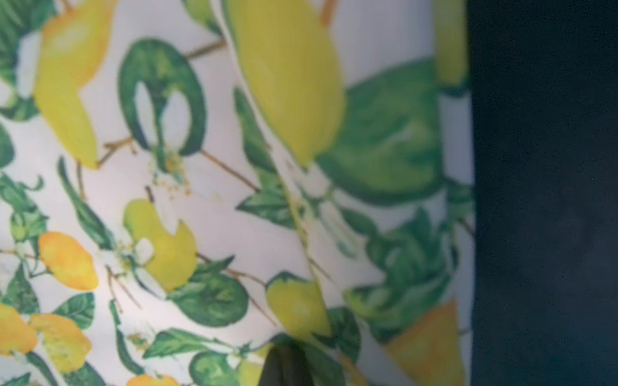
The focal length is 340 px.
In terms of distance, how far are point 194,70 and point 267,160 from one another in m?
0.022

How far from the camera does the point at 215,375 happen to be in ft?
0.351

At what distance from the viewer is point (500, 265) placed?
7.2 centimetres

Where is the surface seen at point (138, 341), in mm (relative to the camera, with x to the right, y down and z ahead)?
(-55, 45, 105)

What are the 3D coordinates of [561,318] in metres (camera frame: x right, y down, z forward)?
(0.051, 0.024, 0.075)

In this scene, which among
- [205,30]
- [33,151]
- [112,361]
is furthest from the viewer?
[112,361]

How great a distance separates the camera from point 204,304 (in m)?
0.092

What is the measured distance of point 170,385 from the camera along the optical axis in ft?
0.374

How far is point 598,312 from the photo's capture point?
7.3 cm

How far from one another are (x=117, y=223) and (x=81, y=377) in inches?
3.09

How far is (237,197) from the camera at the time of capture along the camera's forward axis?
0.075 metres

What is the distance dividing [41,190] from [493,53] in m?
0.103

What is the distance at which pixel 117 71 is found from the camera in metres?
0.060

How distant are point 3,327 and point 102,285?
2.24 inches

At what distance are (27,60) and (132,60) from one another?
0.024 meters

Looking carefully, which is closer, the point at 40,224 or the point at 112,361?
the point at 40,224

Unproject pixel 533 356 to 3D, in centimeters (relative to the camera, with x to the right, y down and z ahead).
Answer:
(5.0, 3.4, 8.3)

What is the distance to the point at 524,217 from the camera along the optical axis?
0.066 metres

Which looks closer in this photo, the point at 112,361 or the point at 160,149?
the point at 160,149

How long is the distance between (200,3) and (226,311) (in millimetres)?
72

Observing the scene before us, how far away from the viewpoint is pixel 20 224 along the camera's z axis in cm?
8.9

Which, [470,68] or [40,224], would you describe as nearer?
[470,68]

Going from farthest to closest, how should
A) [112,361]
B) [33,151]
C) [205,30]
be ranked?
[112,361], [33,151], [205,30]
